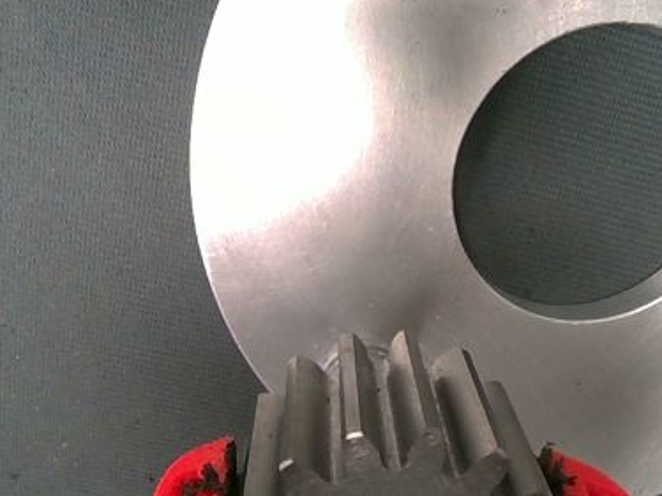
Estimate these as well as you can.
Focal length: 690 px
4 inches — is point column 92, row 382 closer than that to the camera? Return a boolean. False
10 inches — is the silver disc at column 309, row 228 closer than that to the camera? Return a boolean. True
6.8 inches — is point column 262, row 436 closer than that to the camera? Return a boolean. True
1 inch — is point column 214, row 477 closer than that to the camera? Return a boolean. False
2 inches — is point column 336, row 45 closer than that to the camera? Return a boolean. False
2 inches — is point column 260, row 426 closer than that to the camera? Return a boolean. False
